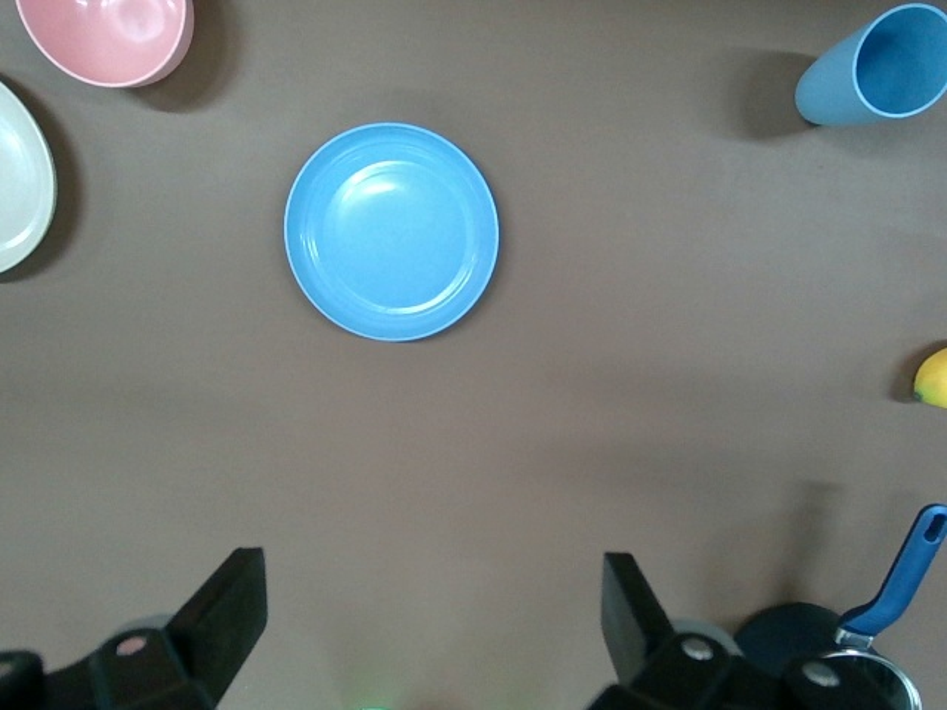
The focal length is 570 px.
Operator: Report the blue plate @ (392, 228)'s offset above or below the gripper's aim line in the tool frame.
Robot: That's 137 mm up, gripper frame.
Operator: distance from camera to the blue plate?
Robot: Its depth is about 548 mm.
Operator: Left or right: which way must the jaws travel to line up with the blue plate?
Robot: Left, as far as I can tell.
